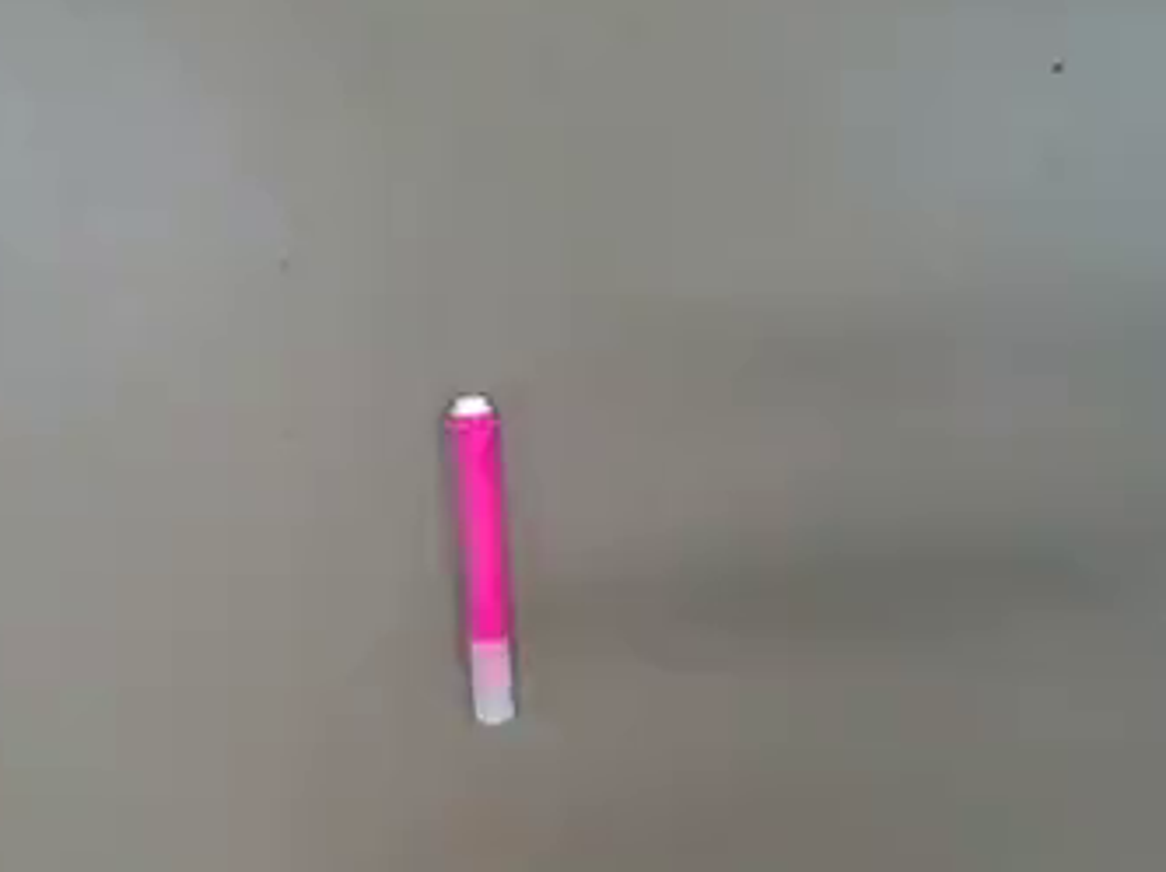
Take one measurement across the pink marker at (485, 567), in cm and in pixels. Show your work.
Physical size ≈ 13.3 cm
Edge pixels: (472, 396), (497, 721)
Size in the image = √((497 - 472)² + (721 - 396)²) = 326 px
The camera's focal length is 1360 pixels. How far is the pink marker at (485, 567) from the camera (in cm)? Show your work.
Depth = focal length · physical size / size in the image = 1360 · 13.3 / 326 = 55.5 cm
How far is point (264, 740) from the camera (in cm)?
57.2
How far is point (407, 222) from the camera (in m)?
0.52
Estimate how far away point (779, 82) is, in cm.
50.9
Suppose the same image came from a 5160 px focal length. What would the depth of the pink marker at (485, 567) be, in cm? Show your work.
Depth = focal length · physical size / size in the image = 5160 · 13.3 / 326 = 210.5 cm
